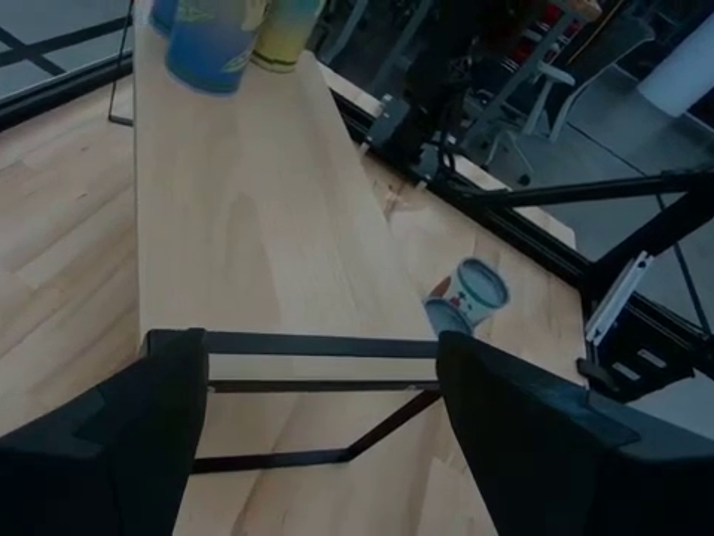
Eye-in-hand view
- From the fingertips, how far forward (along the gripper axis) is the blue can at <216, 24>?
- ~29.9 centimetres
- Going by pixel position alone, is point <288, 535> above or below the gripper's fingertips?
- below
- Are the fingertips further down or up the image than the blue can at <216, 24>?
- down
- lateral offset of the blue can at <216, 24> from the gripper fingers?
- left: 6.4 centimetres
